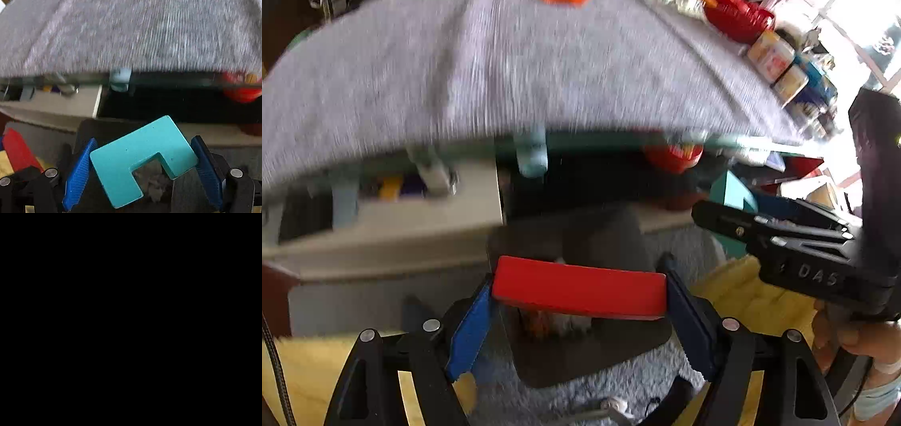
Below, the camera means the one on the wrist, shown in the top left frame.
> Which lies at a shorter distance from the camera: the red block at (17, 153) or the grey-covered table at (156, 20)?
the red block
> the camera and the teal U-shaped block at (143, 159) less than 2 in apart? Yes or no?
no
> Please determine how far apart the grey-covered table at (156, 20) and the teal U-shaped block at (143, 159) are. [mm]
143 mm
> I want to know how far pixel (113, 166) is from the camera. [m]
0.100 m
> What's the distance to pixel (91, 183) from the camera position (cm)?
28.3 cm
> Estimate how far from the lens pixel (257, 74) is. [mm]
112 mm
